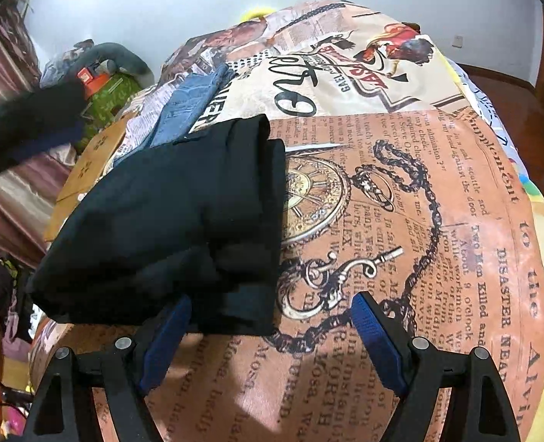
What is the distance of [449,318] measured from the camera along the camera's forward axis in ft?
0.410

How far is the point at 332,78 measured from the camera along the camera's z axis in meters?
0.276

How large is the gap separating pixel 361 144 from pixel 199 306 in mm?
234

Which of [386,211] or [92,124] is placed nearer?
[386,211]

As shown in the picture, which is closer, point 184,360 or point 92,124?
point 184,360

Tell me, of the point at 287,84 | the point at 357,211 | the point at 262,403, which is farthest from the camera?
the point at 287,84

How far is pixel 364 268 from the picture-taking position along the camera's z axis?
0.449ft

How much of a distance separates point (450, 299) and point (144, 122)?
684 millimetres

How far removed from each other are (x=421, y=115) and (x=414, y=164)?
0.075 metres

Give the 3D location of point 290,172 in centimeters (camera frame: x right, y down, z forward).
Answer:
(1.8, -4.7, 22.5)

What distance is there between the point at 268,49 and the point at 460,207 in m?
0.565

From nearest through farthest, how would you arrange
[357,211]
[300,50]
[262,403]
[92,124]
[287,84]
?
[262,403]
[357,211]
[287,84]
[300,50]
[92,124]

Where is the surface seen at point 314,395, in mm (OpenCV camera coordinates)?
(20, 82, 88)

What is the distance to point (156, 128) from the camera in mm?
478

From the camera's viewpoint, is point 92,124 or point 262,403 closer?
point 262,403

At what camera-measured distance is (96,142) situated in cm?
71.2

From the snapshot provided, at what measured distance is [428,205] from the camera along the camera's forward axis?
18.4 cm

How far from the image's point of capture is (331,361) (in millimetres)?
99

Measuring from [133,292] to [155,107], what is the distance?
1.947 ft

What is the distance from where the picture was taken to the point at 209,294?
0.127 meters

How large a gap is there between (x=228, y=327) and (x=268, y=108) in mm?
281

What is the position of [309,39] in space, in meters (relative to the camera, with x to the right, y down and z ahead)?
(0.088, -0.428, 0.430)

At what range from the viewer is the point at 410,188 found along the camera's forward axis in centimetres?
20.2
